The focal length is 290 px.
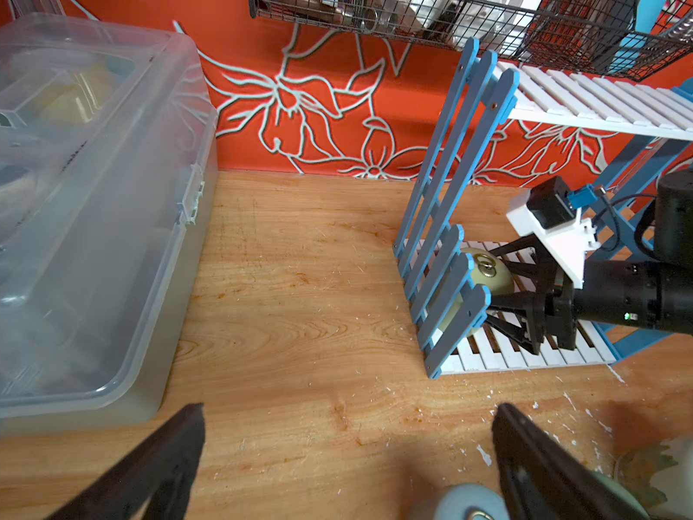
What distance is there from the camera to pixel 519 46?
14.09 inches

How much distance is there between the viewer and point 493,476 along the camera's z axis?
1.045 ft

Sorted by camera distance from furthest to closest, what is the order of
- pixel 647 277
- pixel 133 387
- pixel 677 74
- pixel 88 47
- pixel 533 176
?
pixel 533 176 > pixel 677 74 > pixel 88 47 > pixel 647 277 > pixel 133 387

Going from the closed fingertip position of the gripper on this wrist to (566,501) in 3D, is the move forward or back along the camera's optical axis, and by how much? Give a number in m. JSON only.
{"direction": "back", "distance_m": 0.035}

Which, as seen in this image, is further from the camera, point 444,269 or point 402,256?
point 402,256

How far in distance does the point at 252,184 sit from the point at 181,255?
255mm

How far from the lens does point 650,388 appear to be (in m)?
0.417

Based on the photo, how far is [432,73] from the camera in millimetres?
517

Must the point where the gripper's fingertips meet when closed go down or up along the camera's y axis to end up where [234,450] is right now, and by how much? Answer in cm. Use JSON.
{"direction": "down", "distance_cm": 13.0}

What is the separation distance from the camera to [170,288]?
29.3cm

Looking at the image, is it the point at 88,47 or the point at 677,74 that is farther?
the point at 677,74

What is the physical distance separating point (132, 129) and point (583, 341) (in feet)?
1.968

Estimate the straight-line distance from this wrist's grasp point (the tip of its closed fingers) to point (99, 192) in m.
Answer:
0.226

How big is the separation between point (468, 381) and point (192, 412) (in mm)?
368

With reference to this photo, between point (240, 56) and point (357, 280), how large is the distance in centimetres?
38.2

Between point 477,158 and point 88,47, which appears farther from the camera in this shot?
point 88,47

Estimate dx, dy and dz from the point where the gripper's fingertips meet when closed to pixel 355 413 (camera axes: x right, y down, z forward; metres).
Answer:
(0.011, 0.114, 0.238)

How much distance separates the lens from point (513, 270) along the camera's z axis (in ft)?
1.161

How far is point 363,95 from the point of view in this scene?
0.525 meters

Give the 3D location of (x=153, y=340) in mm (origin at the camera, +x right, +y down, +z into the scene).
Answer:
(-175, 68, 265)

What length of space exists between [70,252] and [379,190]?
503 mm

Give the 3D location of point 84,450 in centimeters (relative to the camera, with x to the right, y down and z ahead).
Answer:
(-24.6, 16.7, 27.6)

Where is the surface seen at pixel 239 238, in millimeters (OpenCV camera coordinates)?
(-171, -33, 462)

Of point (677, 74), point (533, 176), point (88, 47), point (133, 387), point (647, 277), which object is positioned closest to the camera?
point (133, 387)

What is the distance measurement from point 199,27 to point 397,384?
55.1 cm

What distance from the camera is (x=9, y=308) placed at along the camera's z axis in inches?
5.85

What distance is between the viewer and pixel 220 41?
44.0 cm
